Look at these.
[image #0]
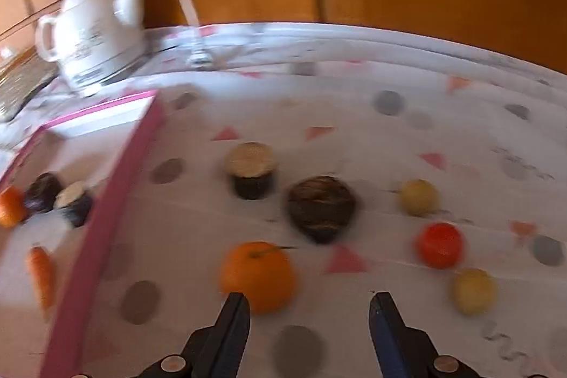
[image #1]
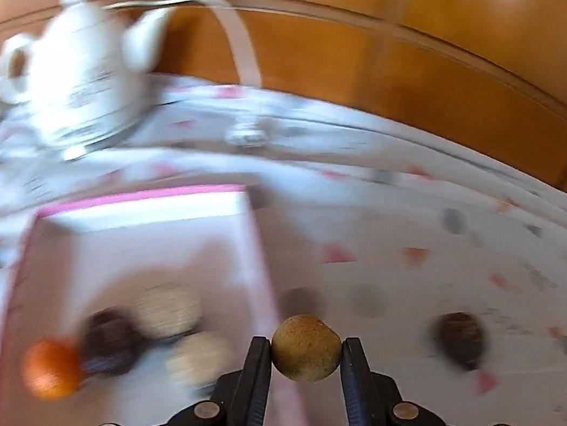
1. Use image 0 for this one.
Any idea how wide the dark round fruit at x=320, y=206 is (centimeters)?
4.4 cm wide.
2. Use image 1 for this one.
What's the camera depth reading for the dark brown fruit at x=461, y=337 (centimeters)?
The depth is 22.8 cm.
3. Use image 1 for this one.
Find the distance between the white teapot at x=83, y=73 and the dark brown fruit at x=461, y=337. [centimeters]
Roughly 42.9 cm in a straight line.
